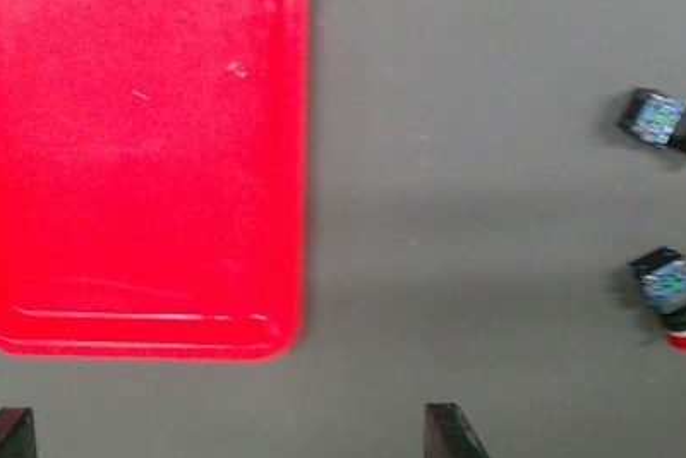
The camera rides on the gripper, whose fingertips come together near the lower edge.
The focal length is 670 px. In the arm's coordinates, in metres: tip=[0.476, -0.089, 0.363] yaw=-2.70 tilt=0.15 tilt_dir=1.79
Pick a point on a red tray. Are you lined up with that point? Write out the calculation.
Red tray: at (122, 57)
Going straight down, the gripper lands at: (276, 169)
Offset right in the image ≈ -0.116 m
Offset up in the image ≈ 0.088 m
Image right, in the arm's axes = (cos(yaw), sin(yaw)) = (cos(-2.70), sin(-2.70)) = (-0.904, -0.427)
Image up, in the arm's axes = (-sin(yaw), cos(yaw)) = (0.427, -0.904)
Move = offset right * image right + offset up * image up = -0.116 * (-0.904, -0.427) + 0.088 * (0.427, -0.904) = (0.142, -0.030) m
Goal = tip + move = (0.476, -0.089) + (0.142, -0.030) = (0.618, -0.119) m
Length of the move = sqrt(0.142^2 + (-0.030)^2) = 0.145 m
Lined up (within 0.02 m)? 0.145 >= 0.02, so no
